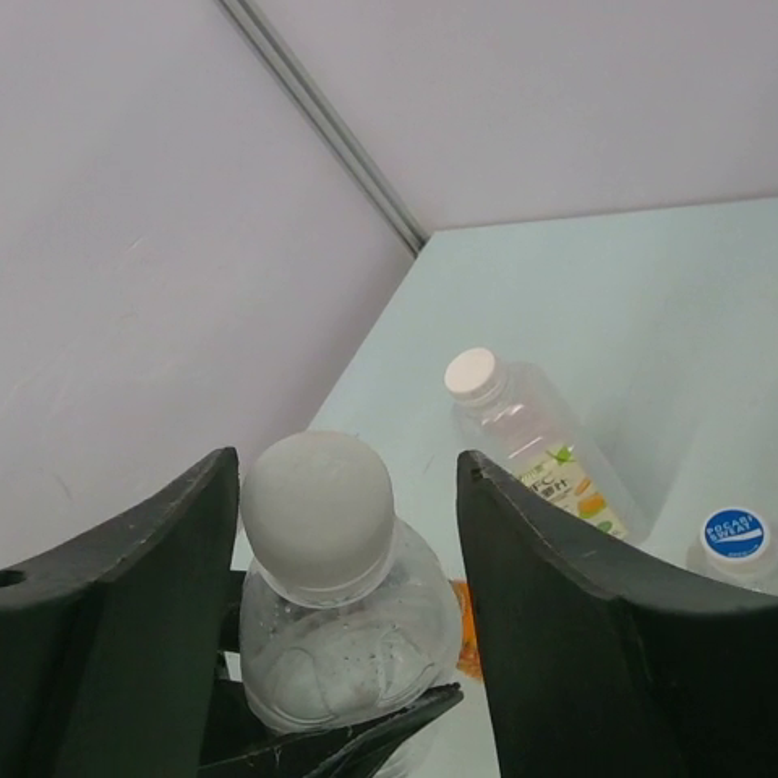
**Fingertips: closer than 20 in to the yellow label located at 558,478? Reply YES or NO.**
YES

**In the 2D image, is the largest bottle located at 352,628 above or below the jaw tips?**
below

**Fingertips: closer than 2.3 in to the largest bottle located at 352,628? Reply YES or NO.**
NO

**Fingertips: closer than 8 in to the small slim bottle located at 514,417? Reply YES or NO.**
NO

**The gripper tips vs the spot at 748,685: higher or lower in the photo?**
higher

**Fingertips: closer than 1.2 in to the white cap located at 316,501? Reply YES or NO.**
YES

